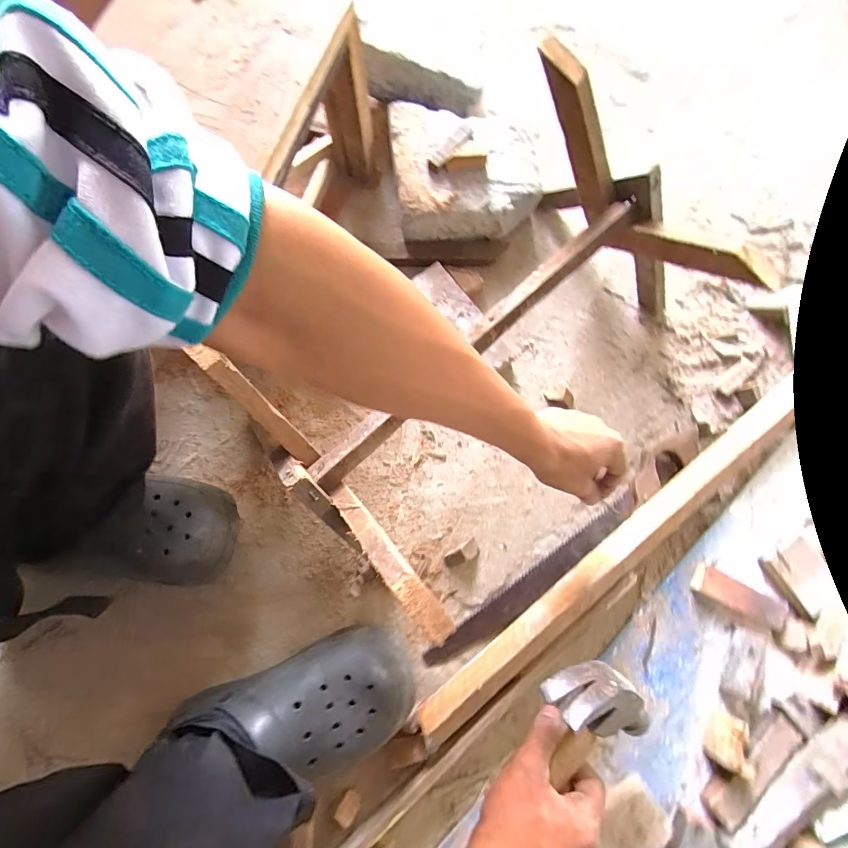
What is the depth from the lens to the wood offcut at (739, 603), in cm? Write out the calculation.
Opposite edges: (692, 577), (784, 625)
True size parallel to the image plane ~ 12.3 cm
Size in the image = sqrt((784 - 692)**2 + (625 - 577)**2) = 104 px
Focal length ~ 410 px
Depth = focal length * true size / size in the image = 410 * 12.3 / 104 = 48.5 cm
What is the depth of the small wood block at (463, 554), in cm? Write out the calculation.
Opposite edges: (445, 565), (478, 545)
True size parallel to the image plane ~ 4.7 cm
Size in the image = sqrt((478 - 445)**2 + (565 - 545)**2) = 39 px
Depth = focal length * true size / size in the image = 410 * 4.7 / 39 = 49.4 cm
